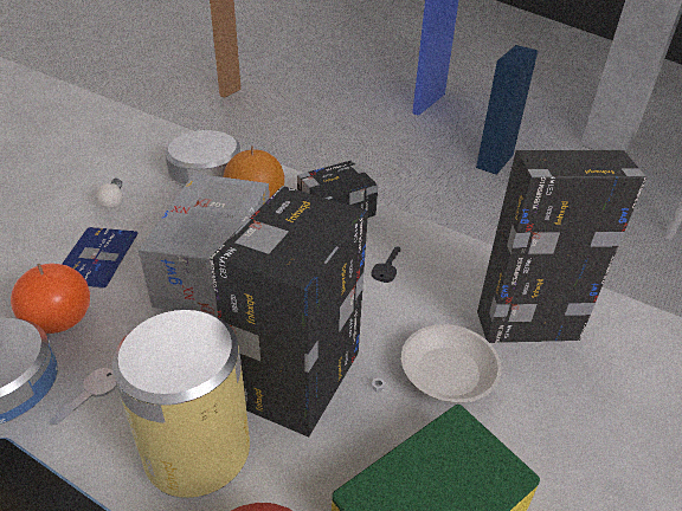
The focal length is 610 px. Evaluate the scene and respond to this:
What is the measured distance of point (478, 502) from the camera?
0.373 m

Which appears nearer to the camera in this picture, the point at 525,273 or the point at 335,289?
the point at 335,289

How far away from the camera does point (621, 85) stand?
7.651 feet

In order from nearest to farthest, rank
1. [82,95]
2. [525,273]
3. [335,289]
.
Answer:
[335,289], [525,273], [82,95]

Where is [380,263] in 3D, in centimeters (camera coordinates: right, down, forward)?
(3.9, 0.8, 59.6)

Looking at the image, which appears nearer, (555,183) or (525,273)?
(555,183)

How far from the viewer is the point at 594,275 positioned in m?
0.478

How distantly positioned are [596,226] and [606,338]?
13.6 centimetres

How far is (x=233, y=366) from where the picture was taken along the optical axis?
36.2 cm

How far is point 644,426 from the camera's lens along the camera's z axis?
462 mm

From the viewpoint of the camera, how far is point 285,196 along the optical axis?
424 mm

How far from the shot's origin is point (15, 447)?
16.80 inches

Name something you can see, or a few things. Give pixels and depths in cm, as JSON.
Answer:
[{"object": "box", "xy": [195, 239], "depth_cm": 51.4}, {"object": "sponge", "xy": [438, 483], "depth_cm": 38.2}, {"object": "key", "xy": [91, 388], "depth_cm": 47.3}, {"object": "can", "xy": [185, 401], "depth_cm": 34.2}]

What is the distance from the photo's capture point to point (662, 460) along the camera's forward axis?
1.443 feet

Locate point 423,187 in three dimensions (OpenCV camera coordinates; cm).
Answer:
(31.0, -25.6, 226.9)

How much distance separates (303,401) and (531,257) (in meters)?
0.203

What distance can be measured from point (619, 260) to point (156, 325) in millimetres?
1892

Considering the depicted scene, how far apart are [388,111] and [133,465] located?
8.123 ft
